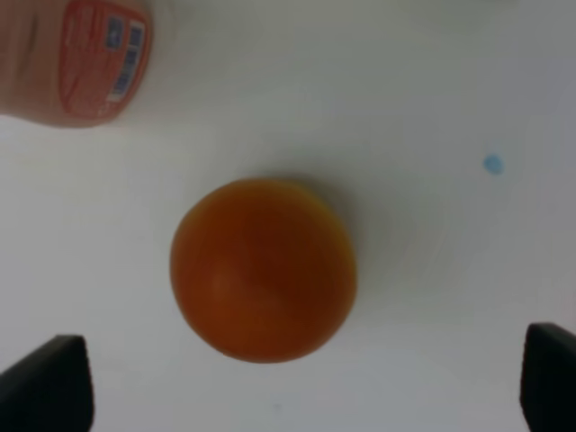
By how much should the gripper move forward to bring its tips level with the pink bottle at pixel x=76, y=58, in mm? 69 millimetres.
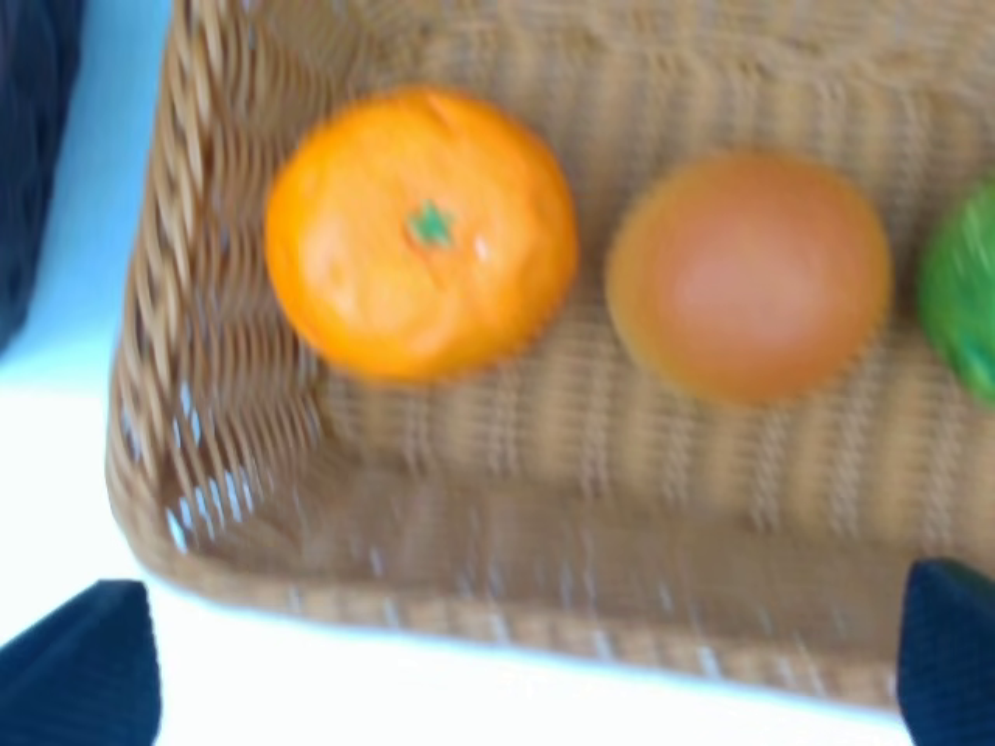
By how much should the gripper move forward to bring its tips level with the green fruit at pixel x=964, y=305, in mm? 110 millimetres.
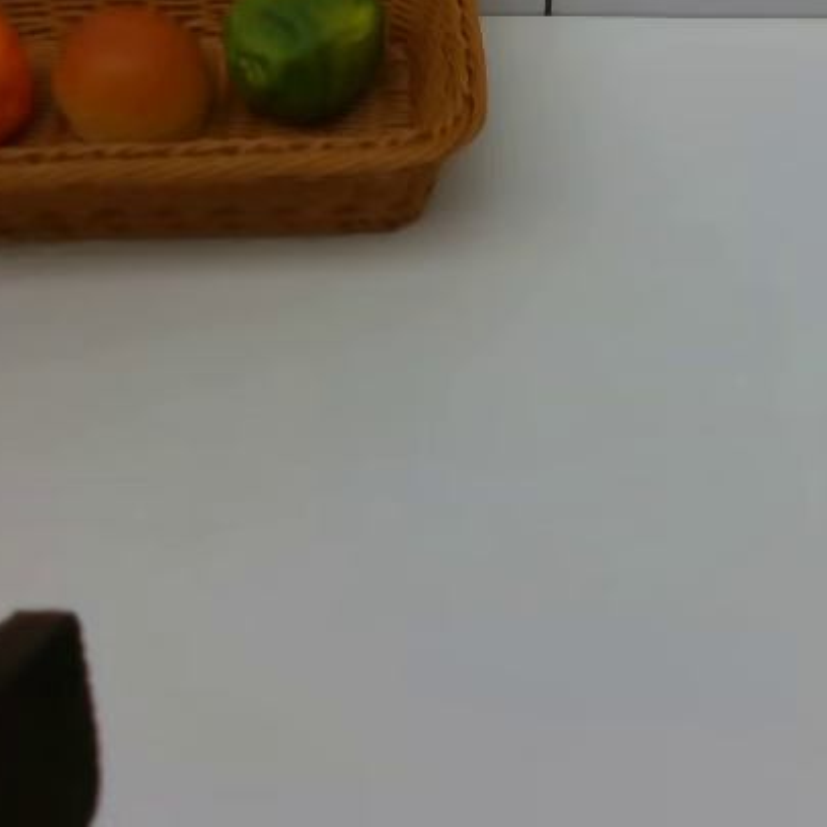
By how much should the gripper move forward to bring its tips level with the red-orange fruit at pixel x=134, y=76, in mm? 413 millimetres.
